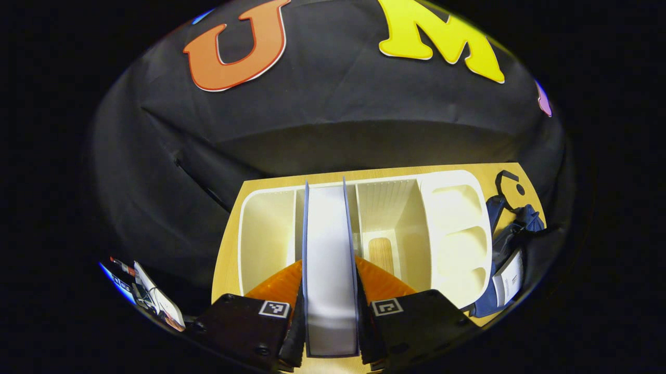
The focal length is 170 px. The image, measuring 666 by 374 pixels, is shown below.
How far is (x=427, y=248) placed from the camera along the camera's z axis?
17.3 cm

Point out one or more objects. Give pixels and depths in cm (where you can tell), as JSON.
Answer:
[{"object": "book", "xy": [328, 234], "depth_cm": 13.3}, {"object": "white bookshelf", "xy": [265, 234], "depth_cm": 23.8}, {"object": "dark blue schoolbag", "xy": [502, 243]}]

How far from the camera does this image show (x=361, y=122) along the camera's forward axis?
323mm

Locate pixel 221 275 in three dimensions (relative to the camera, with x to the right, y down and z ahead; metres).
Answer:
(-0.285, 0.251, 0.300)

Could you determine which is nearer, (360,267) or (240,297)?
(240,297)

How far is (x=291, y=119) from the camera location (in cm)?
32.6

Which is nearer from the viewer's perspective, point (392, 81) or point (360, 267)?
point (360, 267)

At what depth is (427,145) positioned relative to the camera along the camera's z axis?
1.162 feet

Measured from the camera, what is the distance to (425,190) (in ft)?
0.616

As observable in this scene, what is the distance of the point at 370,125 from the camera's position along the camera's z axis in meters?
0.329

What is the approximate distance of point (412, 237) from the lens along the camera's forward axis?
0.231 m

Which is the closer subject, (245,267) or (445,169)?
(245,267)

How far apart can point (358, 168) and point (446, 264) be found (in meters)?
0.352

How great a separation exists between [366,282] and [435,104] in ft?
1.262

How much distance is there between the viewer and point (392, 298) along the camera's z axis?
6.4 centimetres

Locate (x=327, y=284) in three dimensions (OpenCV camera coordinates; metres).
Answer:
(-0.003, 0.078, 0.101)

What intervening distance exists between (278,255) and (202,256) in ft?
2.162

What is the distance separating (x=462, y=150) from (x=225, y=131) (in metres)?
0.653
